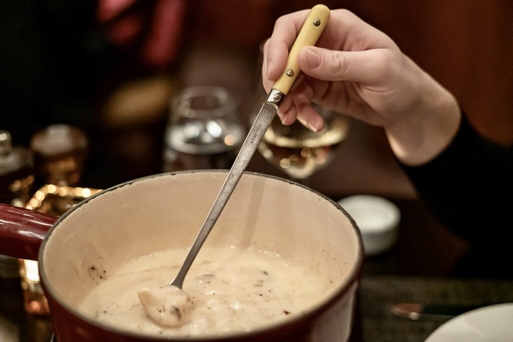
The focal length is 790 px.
A gripper closing on the wine glass at (298, 137) needs an opening of about 6.9cm.
In camera coordinates, the salt shaker at (59, 154) has a depth of 62.6cm.
The real width of the blurred drinking glass at (202, 130) is roughly 7.3cm.
In reality, the salt shaker at (59, 154) is 4.9cm wide.
In the real scene, the salt shaker at (59, 154) and the blurred drinking glass at (202, 130) are separated by 19.0cm, point to point.
The real-world distance between the wine glass at (298, 137) and the white bowl at (374, 221) is approximately 10.3cm.
